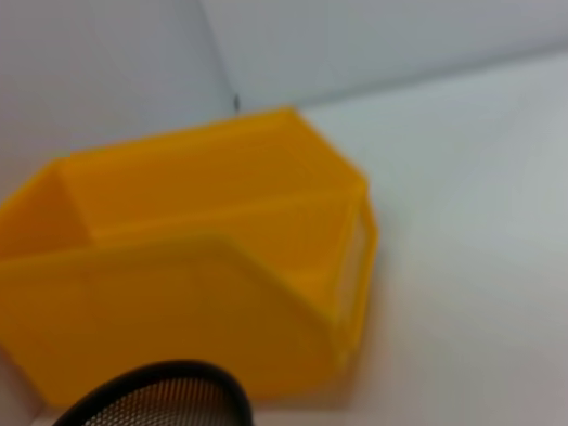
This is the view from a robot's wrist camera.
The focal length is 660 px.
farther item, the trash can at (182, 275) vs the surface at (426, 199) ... surface at (426, 199)
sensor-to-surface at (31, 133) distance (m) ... 0.462
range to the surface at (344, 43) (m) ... 0.713
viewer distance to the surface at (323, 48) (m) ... 0.721
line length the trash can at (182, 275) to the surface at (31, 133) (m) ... 0.211
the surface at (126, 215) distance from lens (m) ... 0.466
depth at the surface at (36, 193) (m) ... 0.444
